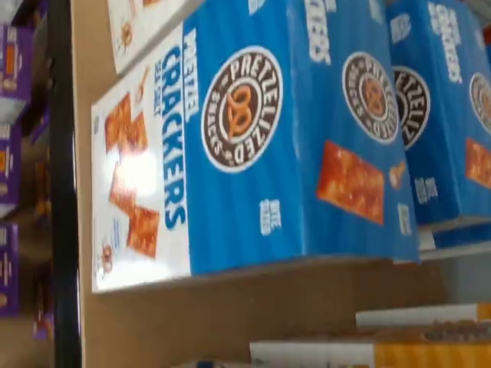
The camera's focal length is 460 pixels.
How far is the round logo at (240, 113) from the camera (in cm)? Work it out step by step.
True size ~ 5.6 cm
Edges: (223, 170), (261, 48)
Size in the image = sqrt((261 - 223)**2 + (170 - 48)**2) = 128 px
Depth = focal length * true size / size in the image = 460 * 5.6 / 128 = 20.1 cm
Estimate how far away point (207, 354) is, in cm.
36.9
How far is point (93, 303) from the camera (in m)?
0.324
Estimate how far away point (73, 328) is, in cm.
33.6
